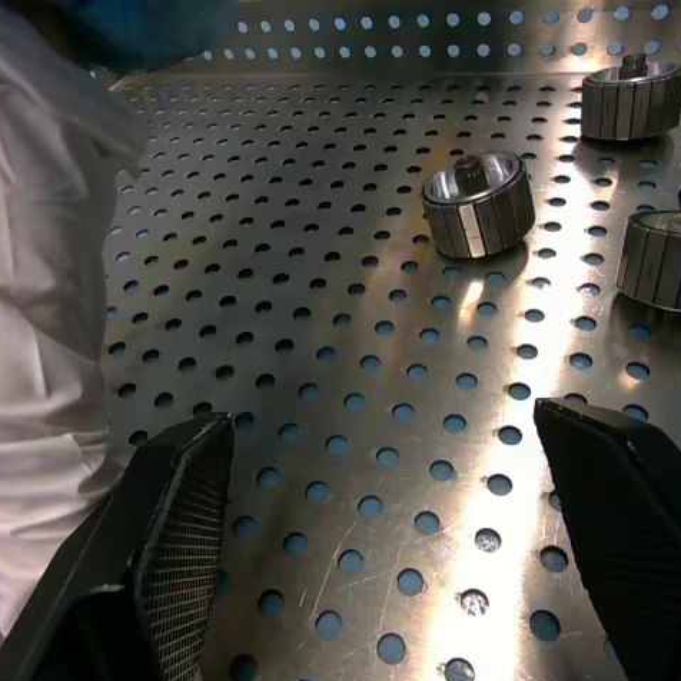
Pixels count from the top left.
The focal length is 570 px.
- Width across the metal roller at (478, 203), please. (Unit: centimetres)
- 3.6 cm
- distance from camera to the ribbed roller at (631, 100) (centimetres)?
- 23.3 cm
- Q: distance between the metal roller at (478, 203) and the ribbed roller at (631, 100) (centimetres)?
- 10.0 cm
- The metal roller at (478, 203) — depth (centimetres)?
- 19.3 cm
